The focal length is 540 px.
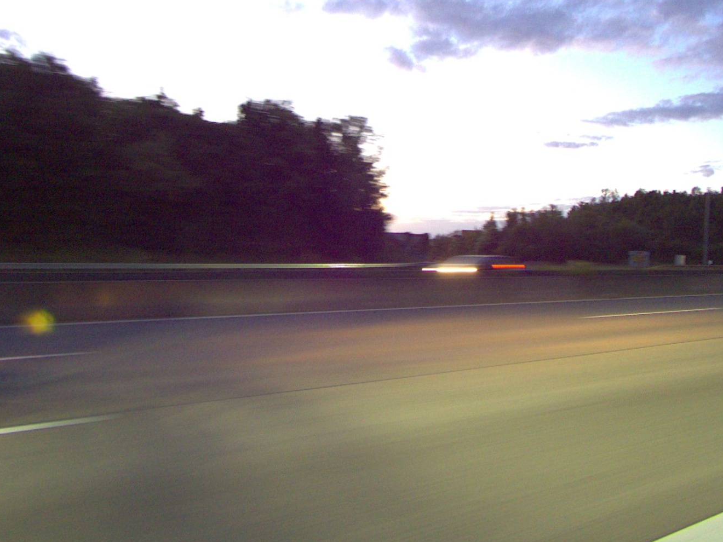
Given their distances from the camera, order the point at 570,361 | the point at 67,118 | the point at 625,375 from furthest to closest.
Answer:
the point at 67,118
the point at 570,361
the point at 625,375

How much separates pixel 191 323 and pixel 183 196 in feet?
105

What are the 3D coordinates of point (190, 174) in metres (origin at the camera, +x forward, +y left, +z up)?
(39.90, 12.58, 6.81)

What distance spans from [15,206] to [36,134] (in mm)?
4415

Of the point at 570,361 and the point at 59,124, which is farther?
the point at 59,124

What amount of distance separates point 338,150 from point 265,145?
701cm

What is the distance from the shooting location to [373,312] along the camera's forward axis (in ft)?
44.8

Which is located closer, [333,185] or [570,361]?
[570,361]

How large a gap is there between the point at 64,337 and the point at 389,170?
44.2m

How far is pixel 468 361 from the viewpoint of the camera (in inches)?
299

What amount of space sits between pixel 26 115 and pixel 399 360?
4014cm

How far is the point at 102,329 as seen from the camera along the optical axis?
10262 mm

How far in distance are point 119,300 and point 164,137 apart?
28.3 m

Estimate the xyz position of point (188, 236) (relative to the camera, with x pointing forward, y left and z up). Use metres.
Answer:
(39.17, 12.51, 2.38)

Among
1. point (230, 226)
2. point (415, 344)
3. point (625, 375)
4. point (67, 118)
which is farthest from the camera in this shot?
point (230, 226)

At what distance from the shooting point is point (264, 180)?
140ft

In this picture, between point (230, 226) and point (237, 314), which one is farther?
point (230, 226)

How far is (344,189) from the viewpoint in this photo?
169 ft

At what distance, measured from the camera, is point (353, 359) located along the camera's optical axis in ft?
25.3

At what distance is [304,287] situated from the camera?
1432 centimetres

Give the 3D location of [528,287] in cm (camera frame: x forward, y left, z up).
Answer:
(1846, -574, -55)

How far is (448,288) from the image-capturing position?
54.9ft

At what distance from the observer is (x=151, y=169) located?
1490 inches
